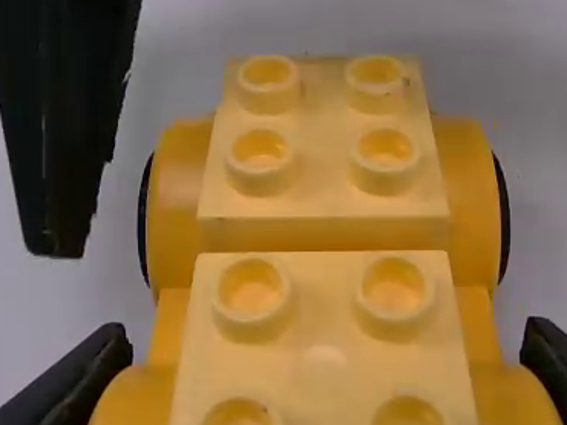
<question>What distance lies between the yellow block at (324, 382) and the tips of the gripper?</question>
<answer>Distance is 31 millimeters.</answer>
